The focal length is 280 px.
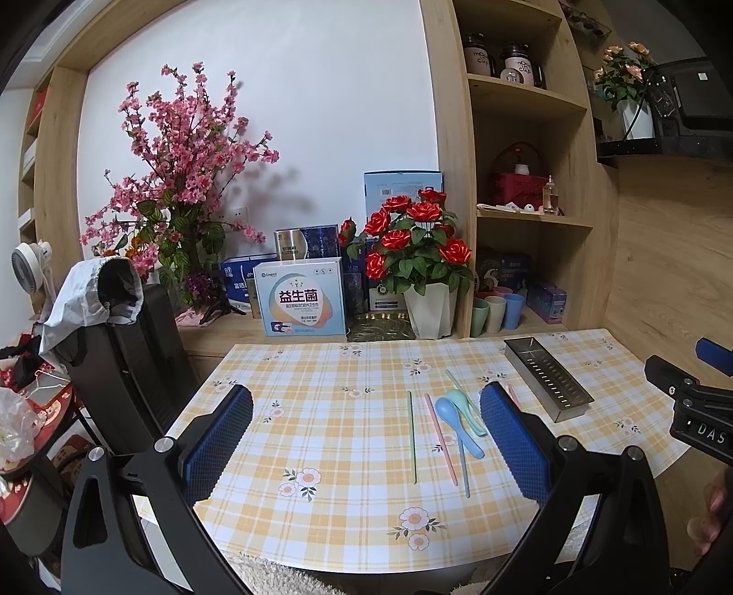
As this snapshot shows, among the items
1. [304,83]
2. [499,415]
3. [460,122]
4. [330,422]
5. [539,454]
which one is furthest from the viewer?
[304,83]

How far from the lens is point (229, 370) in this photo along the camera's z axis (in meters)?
0.658

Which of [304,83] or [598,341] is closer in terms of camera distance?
[598,341]

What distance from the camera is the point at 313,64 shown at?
801mm

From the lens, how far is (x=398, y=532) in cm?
27.5

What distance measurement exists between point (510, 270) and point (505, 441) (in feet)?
3.336

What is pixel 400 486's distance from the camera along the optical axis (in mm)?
348

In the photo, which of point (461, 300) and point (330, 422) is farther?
point (461, 300)

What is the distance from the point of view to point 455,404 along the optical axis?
1.633 feet

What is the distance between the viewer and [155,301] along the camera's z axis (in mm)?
665

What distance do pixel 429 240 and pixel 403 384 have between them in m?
0.339

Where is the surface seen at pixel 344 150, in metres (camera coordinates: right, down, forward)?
(-0.075, -0.573, 0.940)

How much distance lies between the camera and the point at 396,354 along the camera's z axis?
2.332ft

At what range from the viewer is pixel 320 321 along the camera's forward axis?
868 millimetres

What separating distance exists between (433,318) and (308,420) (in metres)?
0.443

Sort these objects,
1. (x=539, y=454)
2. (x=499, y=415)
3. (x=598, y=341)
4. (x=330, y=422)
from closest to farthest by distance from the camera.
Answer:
(x=539, y=454) < (x=499, y=415) < (x=330, y=422) < (x=598, y=341)

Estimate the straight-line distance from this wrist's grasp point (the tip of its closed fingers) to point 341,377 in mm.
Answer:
514

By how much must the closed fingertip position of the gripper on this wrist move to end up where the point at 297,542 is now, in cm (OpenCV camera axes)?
(-8.6, 27.3, 12.9)

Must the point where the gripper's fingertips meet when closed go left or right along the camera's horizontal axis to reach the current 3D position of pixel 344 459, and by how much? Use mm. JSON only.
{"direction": "left", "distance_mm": 31}

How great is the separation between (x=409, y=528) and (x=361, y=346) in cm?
51.2

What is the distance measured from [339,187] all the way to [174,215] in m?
0.636

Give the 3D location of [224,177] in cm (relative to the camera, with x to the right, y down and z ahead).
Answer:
(-58.1, -52.9, 98.4)

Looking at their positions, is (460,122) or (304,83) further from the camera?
(304,83)

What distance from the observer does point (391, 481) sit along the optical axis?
0.358 metres

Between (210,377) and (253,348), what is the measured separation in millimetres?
169

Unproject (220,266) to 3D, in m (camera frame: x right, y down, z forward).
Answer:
(-0.580, -0.155, 1.026)

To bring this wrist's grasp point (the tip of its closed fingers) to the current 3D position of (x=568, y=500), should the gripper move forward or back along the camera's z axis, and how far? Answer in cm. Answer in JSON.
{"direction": "back", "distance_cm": 8.6}
